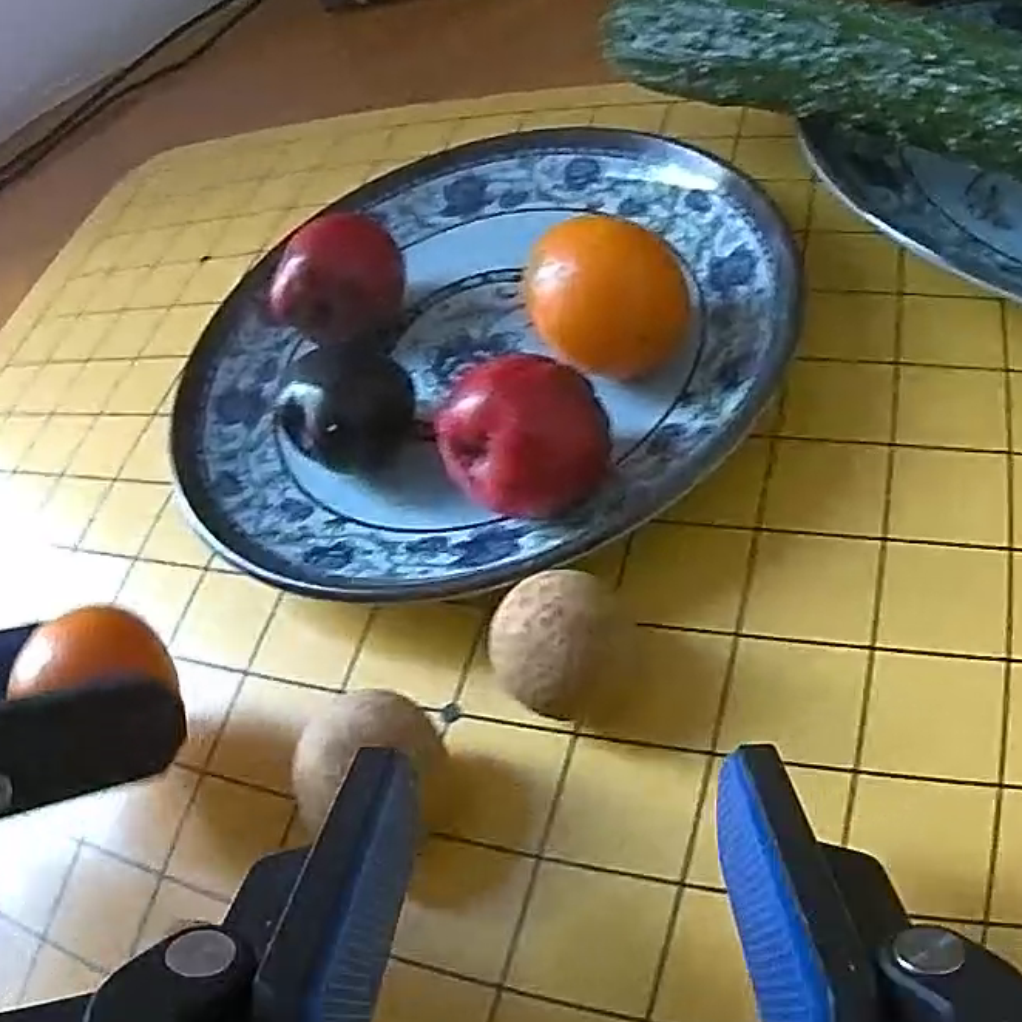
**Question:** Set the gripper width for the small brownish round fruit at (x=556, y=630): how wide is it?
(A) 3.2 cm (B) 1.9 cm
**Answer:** B

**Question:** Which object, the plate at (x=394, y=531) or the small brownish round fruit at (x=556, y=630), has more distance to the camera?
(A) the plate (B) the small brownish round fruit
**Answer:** A

